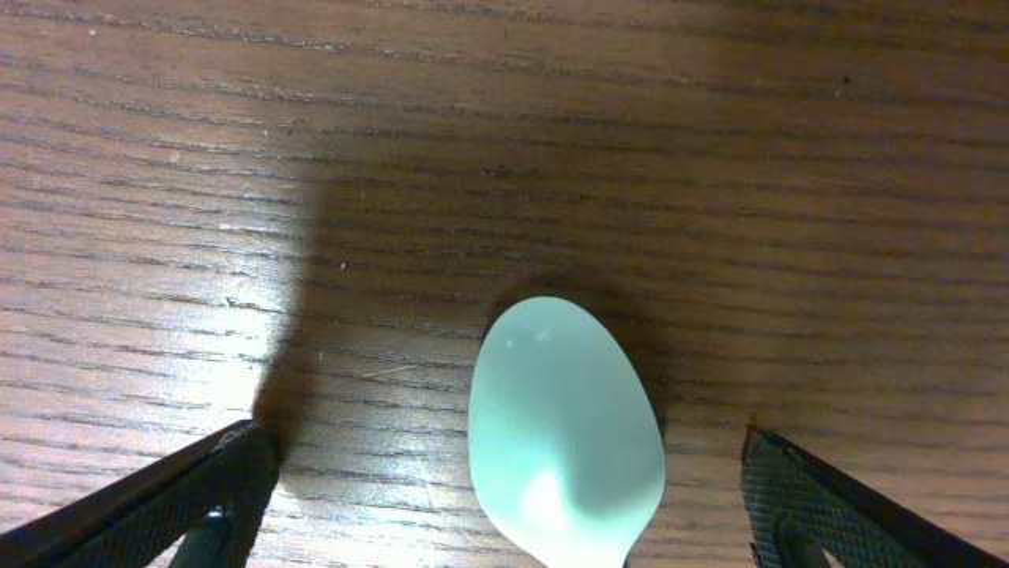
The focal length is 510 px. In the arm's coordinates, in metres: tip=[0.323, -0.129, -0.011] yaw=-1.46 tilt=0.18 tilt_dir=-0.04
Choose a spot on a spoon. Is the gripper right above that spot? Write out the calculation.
Spoon: at (565, 440)
Going straight down, the gripper lands at: (498, 470)
Offset right in the image ~ 0.011 m
Offset up in the image ~ 0.009 m
Image right, in the arm's axes = (cos(yaw), sin(yaw)) = (cos(-1.46), sin(-1.46)) = (0.111, -0.994)
Image up, in the arm's axes = (-sin(yaw), cos(yaw)) = (0.994, 0.111)
Move = offset right * image right + offset up * image up = 0.011 * (0.111, -0.994) + 0.009 * (0.994, 0.111) = (0.010, -0.010) m
New position = tip + move = (0.323, -0.129) + (0.010, -0.010) = (0.333, -0.139) m
Distance to move = sqrt(0.010**2 + (-0.010)**2) = 0.014 m
Lined up (within 0.02 m)? 0.014 < 0.02, so yes
